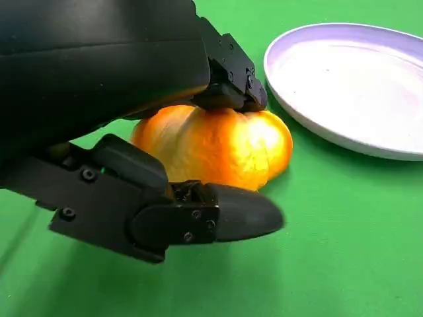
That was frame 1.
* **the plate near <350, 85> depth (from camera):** 24 cm
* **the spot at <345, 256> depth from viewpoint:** 14 cm
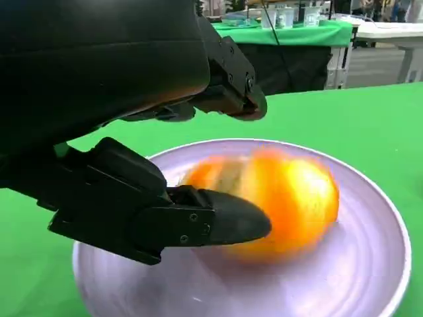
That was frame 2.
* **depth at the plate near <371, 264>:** 14 cm
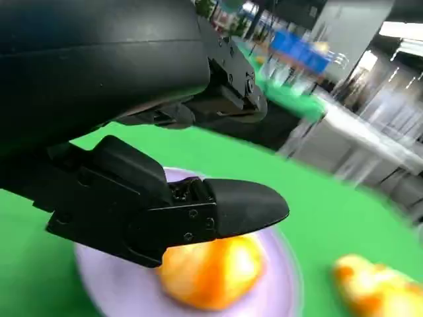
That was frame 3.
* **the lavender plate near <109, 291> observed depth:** 17 cm
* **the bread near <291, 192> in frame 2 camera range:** 14 cm
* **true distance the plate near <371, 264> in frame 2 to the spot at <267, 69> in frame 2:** 83 cm
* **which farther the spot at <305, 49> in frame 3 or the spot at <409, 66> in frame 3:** The spot at <409, 66> in frame 3
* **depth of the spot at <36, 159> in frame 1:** 7 cm
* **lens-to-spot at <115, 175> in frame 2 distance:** 9 cm
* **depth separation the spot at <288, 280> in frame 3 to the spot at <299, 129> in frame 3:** 80 cm
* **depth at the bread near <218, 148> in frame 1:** 13 cm
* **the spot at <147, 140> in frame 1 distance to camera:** 15 cm
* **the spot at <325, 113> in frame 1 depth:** 21 cm
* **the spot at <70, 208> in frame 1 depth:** 7 cm
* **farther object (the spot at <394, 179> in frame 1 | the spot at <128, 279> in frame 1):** The spot at <394, 179> in frame 1
